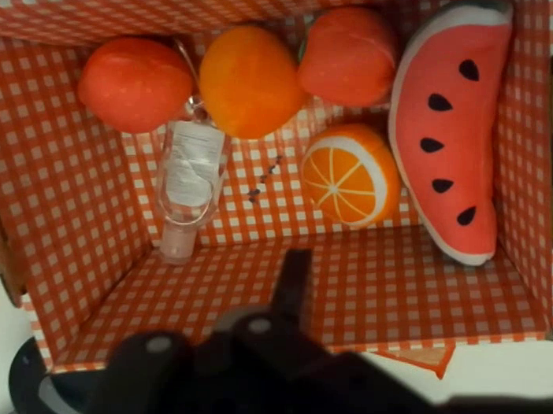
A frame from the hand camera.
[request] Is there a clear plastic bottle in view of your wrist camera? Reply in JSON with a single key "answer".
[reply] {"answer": "yes"}
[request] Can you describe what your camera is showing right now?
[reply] My gripper is over an open box with a red-and-white checked lining that holds several fruit-shaped objects and a small clear bottle.
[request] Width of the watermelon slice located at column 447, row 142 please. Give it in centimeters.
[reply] The width across the watermelon slice located at column 447, row 142 works out to 5.0 cm.
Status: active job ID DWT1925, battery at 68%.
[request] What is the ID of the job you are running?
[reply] The active job ID is DWT1925.
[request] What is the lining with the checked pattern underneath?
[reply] The checked lining is under the toy fruit and the small bottle in the box.
